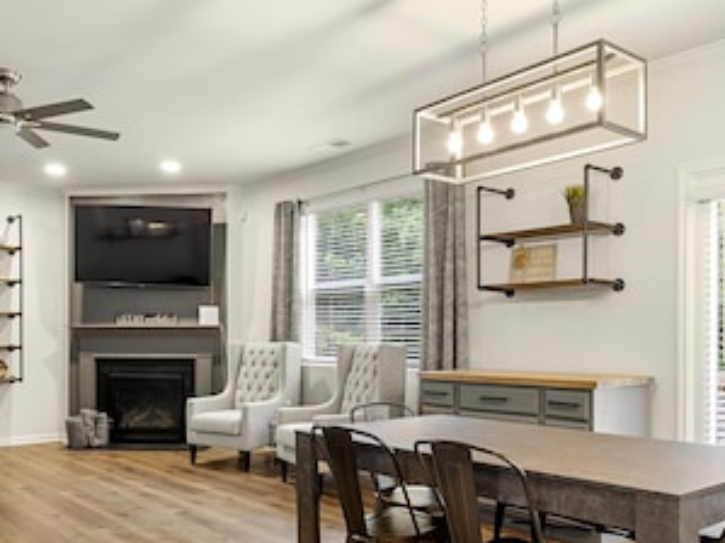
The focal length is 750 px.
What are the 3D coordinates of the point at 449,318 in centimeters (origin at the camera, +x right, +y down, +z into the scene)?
(63, 36, 549)

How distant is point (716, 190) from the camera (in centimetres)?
424

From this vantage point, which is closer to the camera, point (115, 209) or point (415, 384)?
point (415, 384)

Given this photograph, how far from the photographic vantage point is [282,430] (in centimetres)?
584

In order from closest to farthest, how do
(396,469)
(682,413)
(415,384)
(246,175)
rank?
(396,469) < (682,413) < (415,384) < (246,175)

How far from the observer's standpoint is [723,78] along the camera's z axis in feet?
14.1

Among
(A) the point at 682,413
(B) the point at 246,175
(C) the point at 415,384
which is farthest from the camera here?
(B) the point at 246,175

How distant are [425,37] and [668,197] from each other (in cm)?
166

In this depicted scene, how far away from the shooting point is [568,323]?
488 cm

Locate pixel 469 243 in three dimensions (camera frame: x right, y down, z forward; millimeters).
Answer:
(759, -180, 5507)

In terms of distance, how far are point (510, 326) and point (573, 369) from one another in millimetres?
570

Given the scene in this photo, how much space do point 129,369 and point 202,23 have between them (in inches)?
181

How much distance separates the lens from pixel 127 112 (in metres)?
5.45

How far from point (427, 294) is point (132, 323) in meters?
3.61

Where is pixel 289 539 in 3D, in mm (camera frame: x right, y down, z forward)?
(-413, 1515, 4093)

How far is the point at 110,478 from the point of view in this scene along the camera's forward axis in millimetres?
5803

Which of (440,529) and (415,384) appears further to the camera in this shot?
(415,384)

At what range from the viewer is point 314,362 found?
709 cm

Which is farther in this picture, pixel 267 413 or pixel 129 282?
pixel 129 282

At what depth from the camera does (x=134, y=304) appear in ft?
26.3

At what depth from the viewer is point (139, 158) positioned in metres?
6.81

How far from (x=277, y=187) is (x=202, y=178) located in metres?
0.78

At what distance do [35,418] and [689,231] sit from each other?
656cm
